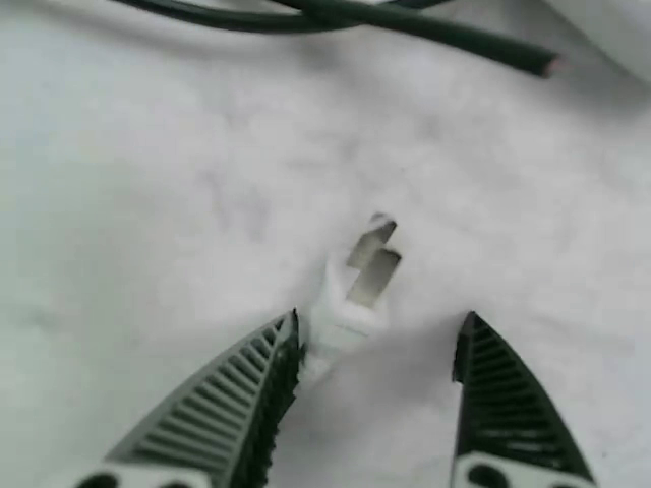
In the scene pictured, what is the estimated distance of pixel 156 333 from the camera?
150 millimetres

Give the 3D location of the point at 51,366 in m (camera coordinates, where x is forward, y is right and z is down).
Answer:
(0.160, -0.095, 0.041)

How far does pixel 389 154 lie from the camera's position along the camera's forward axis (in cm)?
12.0

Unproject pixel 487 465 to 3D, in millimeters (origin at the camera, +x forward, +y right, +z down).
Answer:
(76, 27, 36)

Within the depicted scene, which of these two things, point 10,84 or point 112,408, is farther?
point 112,408

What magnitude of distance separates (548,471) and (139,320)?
122 mm

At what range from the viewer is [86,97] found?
0.398 feet

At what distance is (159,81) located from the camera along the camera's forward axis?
0.12m

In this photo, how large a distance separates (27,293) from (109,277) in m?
0.03

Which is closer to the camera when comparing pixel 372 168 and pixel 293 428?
pixel 372 168

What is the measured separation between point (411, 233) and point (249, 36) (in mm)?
65

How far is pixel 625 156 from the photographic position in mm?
113

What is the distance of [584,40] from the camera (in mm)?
104

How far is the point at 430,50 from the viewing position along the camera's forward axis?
0.11 m

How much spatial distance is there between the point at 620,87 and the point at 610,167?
19 mm

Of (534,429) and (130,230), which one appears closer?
(534,429)

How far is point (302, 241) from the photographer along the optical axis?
5.20 inches
